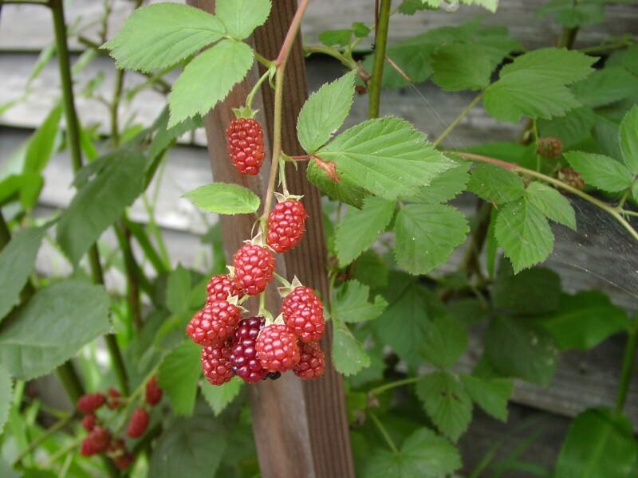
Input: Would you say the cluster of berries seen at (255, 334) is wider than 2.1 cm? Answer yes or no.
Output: Yes.
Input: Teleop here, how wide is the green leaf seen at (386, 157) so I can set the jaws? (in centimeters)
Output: 3.0 cm.
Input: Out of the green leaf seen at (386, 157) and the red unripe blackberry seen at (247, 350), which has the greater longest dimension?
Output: The green leaf.
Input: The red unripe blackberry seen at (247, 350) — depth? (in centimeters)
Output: 35.9 cm.
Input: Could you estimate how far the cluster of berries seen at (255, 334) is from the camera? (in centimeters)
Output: 36.1 cm.
